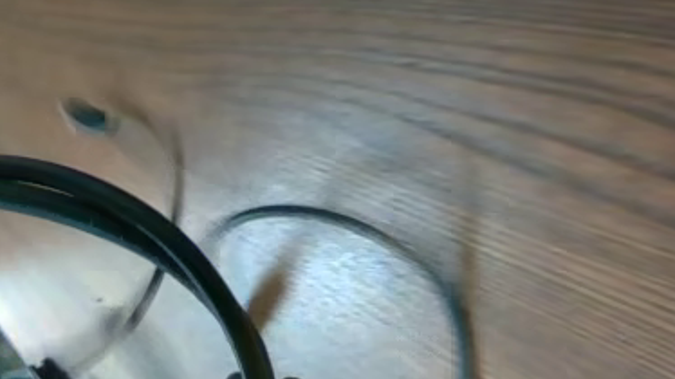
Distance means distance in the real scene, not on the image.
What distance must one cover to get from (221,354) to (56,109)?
0.680 ft

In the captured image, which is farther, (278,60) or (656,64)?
(278,60)

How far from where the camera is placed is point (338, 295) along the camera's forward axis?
22.8cm

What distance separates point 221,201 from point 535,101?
15.6 centimetres

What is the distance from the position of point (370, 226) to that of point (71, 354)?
40.6 cm

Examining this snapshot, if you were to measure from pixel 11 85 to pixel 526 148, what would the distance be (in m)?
0.417

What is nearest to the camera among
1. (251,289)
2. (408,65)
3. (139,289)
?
(408,65)

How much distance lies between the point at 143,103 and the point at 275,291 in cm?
12.2

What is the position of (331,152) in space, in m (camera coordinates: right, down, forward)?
(-0.003, -0.013, 0.212)

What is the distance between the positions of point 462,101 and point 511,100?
15mm

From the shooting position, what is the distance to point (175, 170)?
0.291 m

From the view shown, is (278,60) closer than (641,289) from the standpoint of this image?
No

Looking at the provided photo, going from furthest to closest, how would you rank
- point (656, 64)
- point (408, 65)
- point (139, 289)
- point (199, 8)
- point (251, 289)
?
point (139, 289), point (251, 289), point (199, 8), point (408, 65), point (656, 64)

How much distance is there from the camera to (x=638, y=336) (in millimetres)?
154

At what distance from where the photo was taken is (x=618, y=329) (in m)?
0.157

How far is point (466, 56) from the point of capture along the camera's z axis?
166mm

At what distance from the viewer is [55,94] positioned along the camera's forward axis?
377mm

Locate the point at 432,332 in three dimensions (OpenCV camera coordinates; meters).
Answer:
(0.031, 0.048, 0.200)

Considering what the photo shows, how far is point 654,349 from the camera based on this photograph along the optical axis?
15.2 cm

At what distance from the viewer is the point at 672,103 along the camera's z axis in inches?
5.33

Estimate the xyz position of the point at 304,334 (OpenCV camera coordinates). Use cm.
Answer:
(-1.5, 6.2, 25.1)

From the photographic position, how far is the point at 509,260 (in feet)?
0.568

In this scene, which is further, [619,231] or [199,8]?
[199,8]
